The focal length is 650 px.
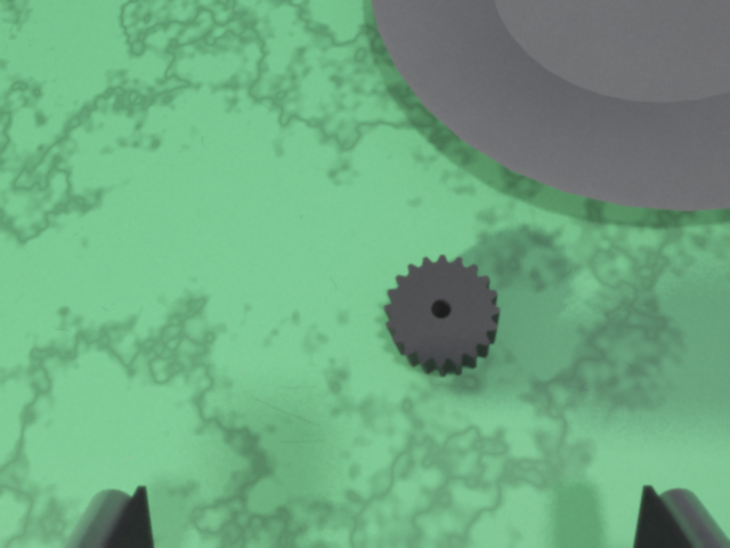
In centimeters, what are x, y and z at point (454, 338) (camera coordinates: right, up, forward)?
(2.4, -1.7, 17.4)

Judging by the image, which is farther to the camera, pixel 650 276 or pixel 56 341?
pixel 56 341

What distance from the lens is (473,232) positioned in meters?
0.202

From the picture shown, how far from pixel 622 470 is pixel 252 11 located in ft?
0.651

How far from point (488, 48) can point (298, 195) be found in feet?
0.257

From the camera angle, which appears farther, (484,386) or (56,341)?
(56,341)

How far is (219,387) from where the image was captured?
0.654ft

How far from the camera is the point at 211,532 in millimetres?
187

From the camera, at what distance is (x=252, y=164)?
222 millimetres

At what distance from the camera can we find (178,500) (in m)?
0.191

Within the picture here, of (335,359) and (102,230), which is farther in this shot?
(102,230)

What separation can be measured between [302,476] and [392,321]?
5.3cm

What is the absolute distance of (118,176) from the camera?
229 millimetres

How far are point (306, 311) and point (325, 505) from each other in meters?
0.057

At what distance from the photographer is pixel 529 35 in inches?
8.48

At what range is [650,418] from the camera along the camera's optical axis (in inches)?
7.00

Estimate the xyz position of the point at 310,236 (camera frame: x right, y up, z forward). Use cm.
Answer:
(-1.8, 1.2, 21.0)
